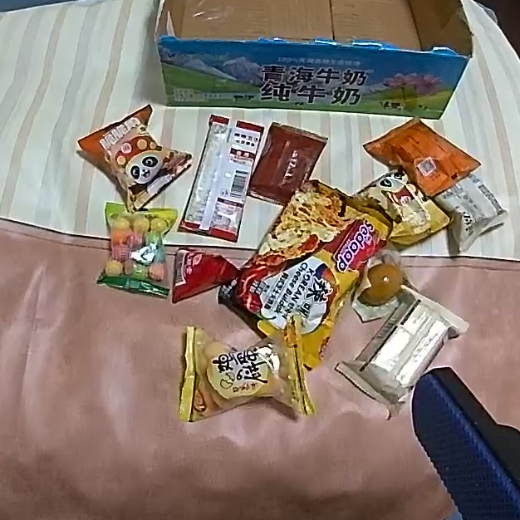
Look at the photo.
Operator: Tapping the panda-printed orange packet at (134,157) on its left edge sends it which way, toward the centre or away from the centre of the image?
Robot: toward the centre
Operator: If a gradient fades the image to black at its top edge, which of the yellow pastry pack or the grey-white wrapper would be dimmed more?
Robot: the grey-white wrapper
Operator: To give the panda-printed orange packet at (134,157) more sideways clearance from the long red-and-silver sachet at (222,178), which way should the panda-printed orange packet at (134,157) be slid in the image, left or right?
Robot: left
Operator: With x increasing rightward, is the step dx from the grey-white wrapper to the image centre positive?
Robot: no
